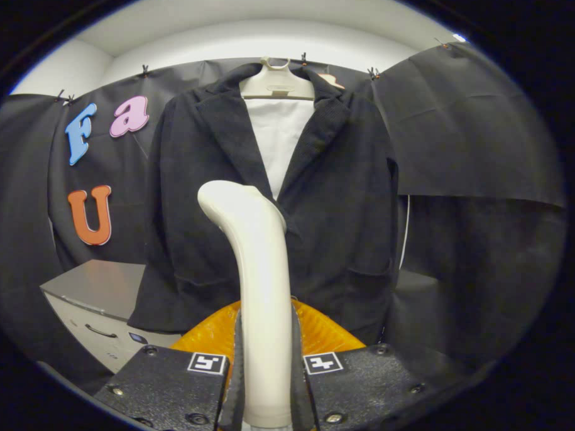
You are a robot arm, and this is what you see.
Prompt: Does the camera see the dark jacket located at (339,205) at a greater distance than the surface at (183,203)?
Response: Yes

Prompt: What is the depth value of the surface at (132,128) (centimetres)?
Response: Roughly 56.1 centimetres from the viewpoint.

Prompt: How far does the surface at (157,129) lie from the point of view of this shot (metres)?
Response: Roughly 0.260 metres.

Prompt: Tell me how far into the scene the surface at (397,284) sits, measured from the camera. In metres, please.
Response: Roughly 0.799 metres from the viewpoint.

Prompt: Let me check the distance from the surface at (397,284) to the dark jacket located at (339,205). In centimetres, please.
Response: It comes to 79.0 centimetres.

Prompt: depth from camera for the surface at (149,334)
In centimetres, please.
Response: Roughly 24.2 centimetres.

